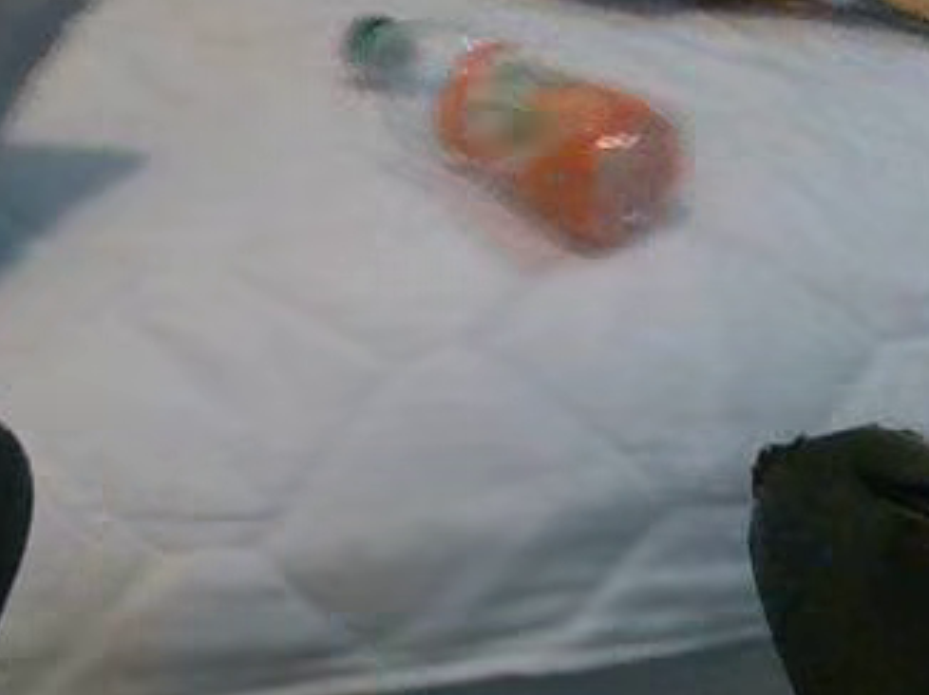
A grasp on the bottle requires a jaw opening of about 0.057 metres.
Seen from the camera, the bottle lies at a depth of 0.477 metres.
